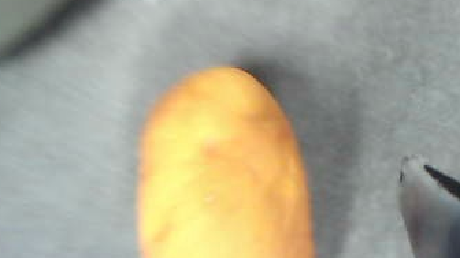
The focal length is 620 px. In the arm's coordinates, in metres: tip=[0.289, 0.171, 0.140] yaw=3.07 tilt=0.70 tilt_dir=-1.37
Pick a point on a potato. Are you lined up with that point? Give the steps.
Potato: at (223, 199)
Going straight down, the gripper lands at: (234, 198)
Offset right in the picture ≈ -0.004 m
Offset up in the picture ≈ 0.000 m
Picture right, in the arm's axes = (cos(yaw), sin(yaw)) = (cos(3.07), sin(3.07)) = (-0.997, 0.072)
Picture up, in the arm's axes = (-sin(yaw), cos(yaw)) = (-0.072, -0.997)
Move = offset right × picture right + offset up × picture up = -0.004 × (-0.997, 0.072) + 0.000 × (-0.072, -0.997) = (0.004, 0.000) m
Target = tip + move = (0.289, 0.171) + (0.004, 0.000) = (0.293, 0.171) m
Length of the move = √(0.004² + 0.000²) = 0.004 m
Lined up (within 0.02 m)? 0.004 < 0.02, so yes
